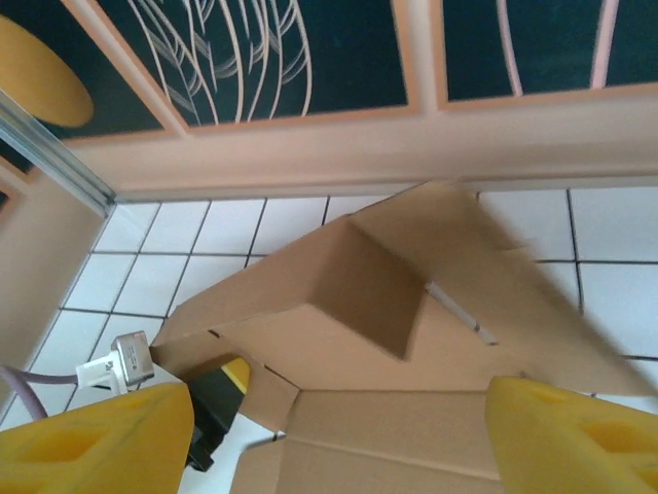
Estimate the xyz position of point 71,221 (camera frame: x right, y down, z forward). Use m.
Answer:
(-0.454, -0.052, 0.711)

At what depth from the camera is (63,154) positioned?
67.1cm

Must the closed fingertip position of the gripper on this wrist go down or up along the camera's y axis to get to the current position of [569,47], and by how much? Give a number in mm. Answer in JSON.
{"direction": "up", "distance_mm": 222}

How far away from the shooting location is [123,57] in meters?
0.482

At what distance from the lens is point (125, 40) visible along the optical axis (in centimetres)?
46.1

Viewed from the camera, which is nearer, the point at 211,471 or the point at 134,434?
the point at 134,434

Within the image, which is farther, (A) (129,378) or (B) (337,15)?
(B) (337,15)

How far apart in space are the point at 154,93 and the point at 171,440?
539 mm

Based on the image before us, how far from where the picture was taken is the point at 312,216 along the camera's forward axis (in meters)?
0.569

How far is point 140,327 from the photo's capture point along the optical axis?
556mm

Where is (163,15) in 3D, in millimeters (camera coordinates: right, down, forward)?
(-174, -248, 425)

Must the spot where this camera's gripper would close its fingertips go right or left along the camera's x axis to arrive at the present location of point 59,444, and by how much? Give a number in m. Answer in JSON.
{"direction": "left", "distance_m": 0.050}

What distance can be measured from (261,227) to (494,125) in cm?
33.0

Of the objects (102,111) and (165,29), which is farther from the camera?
(102,111)

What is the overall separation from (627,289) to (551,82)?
0.220m

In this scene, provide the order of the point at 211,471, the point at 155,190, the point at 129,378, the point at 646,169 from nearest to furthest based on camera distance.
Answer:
1. the point at 129,378
2. the point at 211,471
3. the point at 646,169
4. the point at 155,190

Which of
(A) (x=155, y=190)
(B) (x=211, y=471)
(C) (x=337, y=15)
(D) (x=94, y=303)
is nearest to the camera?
(C) (x=337, y=15)

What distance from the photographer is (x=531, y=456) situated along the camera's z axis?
0.242ft

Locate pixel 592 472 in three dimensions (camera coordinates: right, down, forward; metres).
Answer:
(0.037, 0.031, 0.057)

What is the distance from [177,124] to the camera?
56.8 centimetres

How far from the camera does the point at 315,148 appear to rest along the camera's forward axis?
55.4cm

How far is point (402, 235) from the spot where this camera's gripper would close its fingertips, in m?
0.106

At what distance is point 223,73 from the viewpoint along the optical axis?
475 millimetres

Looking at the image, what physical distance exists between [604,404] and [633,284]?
16.39 inches

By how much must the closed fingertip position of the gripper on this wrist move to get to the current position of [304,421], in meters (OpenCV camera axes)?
(-0.026, 0.134, 0.309)

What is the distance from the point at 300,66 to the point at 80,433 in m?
0.443

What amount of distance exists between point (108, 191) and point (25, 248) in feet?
0.566
